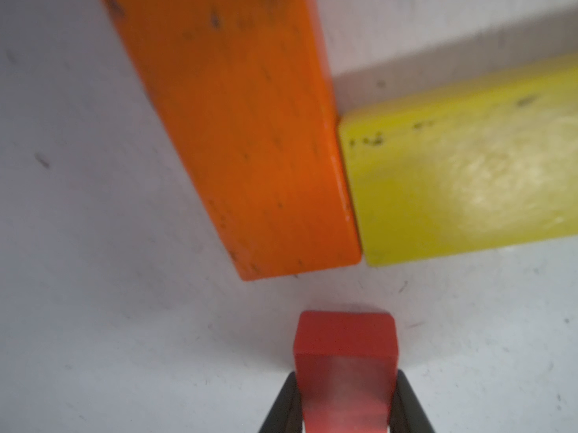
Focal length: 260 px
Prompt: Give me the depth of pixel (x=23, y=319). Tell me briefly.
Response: Looks like 110 millimeters.

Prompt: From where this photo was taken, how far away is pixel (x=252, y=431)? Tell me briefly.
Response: Approximately 125 millimeters.

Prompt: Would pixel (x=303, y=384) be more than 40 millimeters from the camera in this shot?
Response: yep

